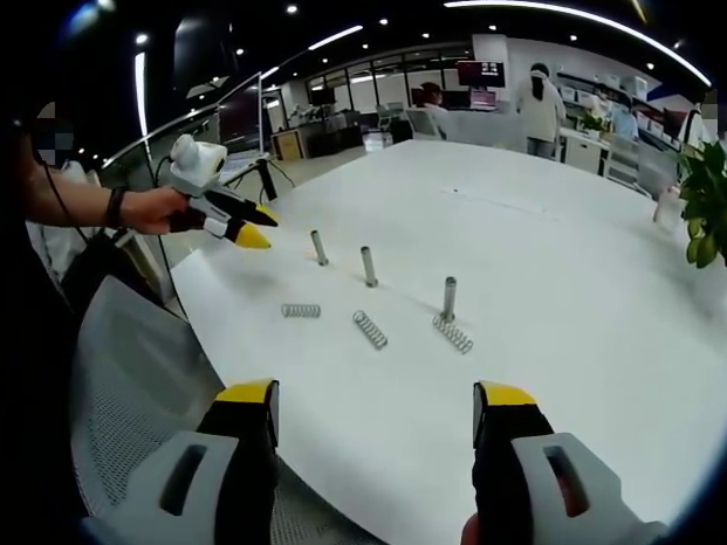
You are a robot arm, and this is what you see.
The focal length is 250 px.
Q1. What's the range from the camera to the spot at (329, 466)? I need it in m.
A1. 0.163m.

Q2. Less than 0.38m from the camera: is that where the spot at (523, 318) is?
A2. Yes.

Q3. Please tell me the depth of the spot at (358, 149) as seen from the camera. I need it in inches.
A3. 179.3in.

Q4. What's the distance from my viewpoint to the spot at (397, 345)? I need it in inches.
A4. 10.0in.

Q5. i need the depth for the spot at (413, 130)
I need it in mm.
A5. 2278mm.

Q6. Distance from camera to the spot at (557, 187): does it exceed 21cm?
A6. Yes.

